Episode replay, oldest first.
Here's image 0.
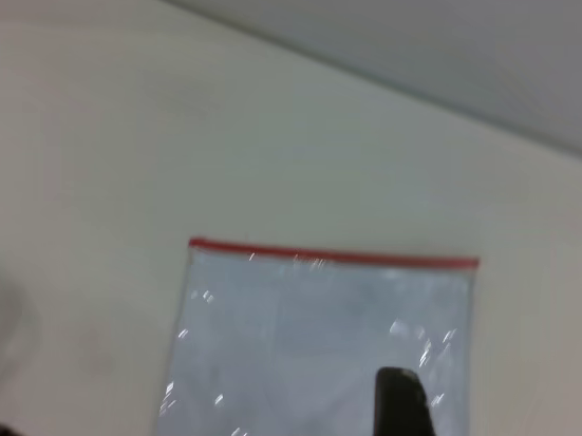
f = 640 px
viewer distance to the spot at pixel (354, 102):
813 millimetres
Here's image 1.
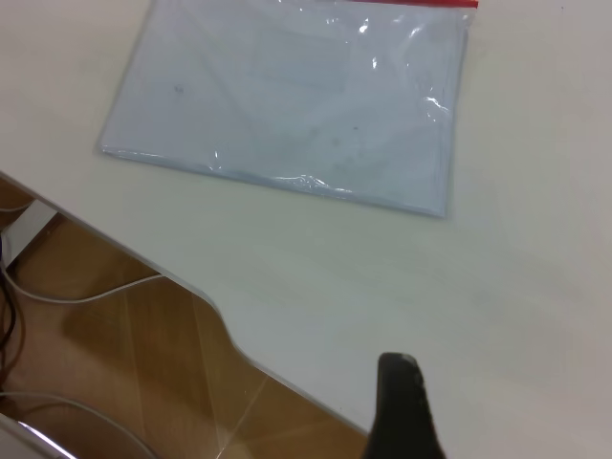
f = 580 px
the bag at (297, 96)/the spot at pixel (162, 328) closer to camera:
the bag at (297, 96)
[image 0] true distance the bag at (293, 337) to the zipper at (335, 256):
104 millimetres
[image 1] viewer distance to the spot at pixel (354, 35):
586 millimetres
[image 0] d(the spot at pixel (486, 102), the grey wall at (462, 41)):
97 millimetres
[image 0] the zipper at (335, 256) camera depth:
720 millimetres
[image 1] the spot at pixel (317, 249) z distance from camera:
490 millimetres
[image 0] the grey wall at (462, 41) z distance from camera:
721 millimetres
